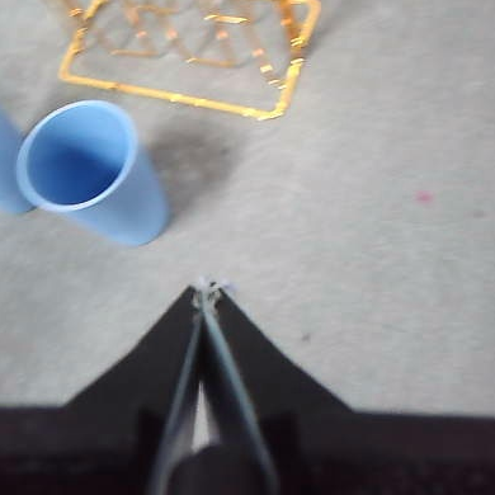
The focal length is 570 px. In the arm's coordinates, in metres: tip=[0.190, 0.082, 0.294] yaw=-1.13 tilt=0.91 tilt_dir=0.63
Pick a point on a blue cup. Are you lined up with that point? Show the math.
Blue cup: at (85, 168)
Spot straight below the gripper: (313, 451)
Gap right in the picture ≈ -0.155 m
Gap up in the picture ≈ 0.199 m
Picture right, in the arm's axes = (cos(yaw), sin(yaw)) = (cos(-1.13), sin(-1.13)) = (0.427, -0.904)
Picture up, in the arm's axes = (-sin(yaw), cos(yaw)) = (0.904, 0.427)
Move = gap right × picture right + gap up × picture up = -0.155 × (0.427, -0.904) + 0.199 × (0.904, 0.427) = (0.114, 0.225) m
New position = tip + move = (0.190, 0.082) + (0.114, 0.225) = (0.304, 0.307) m
Distance to move = √(0.114² + 0.225²) = 0.252 m
Lined up (within 0.02 m)? 0.252 ≥ 0.02, so no
